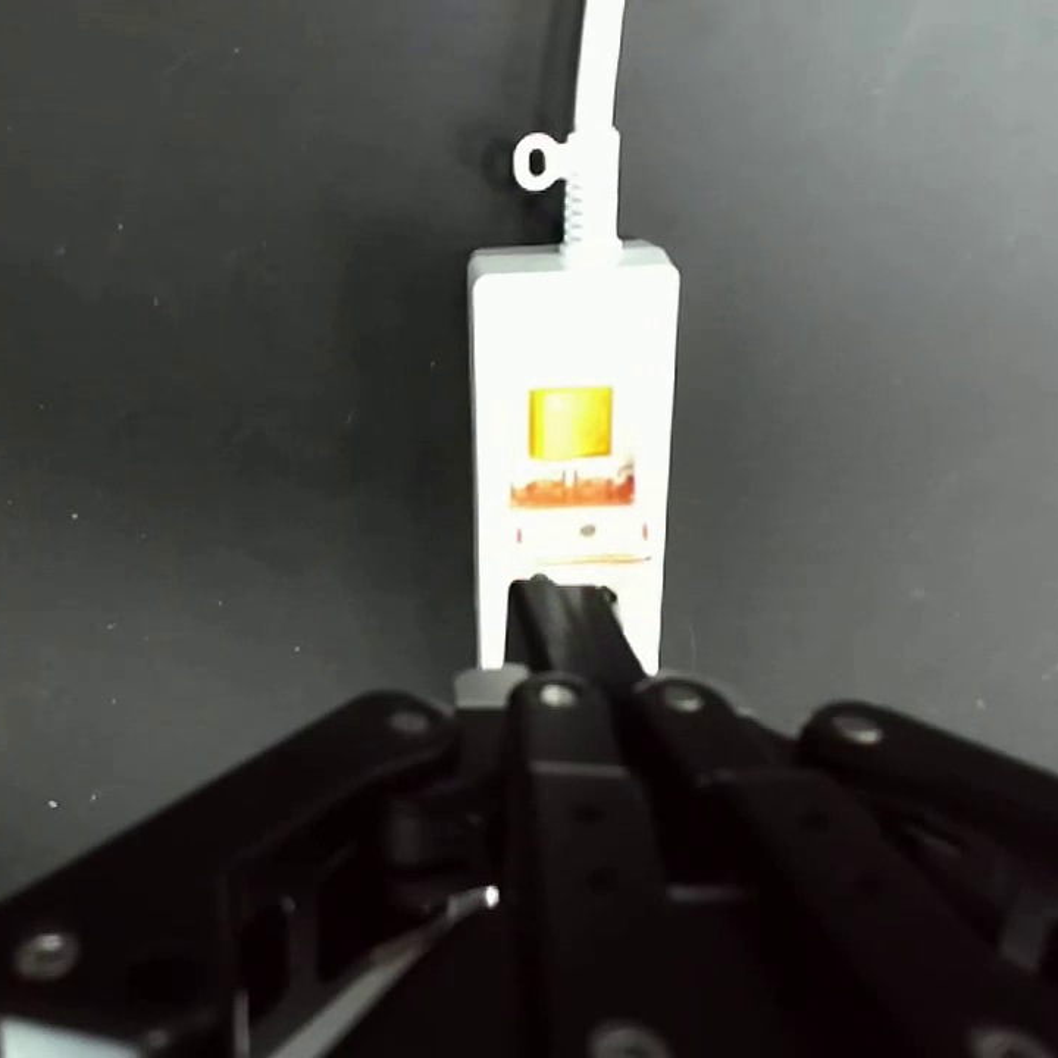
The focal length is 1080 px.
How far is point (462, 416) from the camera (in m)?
0.32
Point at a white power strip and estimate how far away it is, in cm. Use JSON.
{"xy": [578, 299], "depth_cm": 26.0}
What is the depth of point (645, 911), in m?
0.09
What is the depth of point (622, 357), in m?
0.26
